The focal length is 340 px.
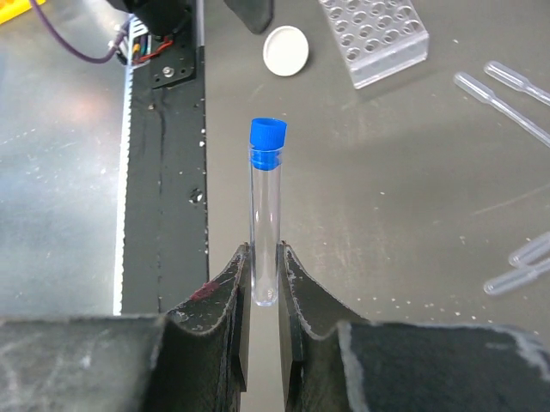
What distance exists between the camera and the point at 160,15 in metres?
0.423

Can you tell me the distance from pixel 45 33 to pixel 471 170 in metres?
0.700

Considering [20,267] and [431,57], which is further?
[20,267]

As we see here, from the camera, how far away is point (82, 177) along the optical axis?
46.3 cm

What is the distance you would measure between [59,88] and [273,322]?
0.499m

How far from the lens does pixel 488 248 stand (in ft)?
0.918

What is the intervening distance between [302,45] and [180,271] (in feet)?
0.940

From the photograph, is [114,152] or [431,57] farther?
[114,152]

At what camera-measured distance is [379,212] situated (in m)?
0.319

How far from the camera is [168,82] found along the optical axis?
44.1 cm

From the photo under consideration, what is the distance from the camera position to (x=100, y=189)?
44.5 centimetres

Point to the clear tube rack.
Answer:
[374,34]

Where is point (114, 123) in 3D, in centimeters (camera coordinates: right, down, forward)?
(-22.3, -12.0, 46.7)

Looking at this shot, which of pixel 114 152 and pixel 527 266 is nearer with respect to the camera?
pixel 527 266

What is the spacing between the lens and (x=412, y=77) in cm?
33.7

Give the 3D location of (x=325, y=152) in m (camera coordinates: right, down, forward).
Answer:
(0.053, -0.059, 0.352)

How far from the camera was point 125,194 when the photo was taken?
1.406 ft

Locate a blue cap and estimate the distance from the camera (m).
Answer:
(268,135), 0.115 m

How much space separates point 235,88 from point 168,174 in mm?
134
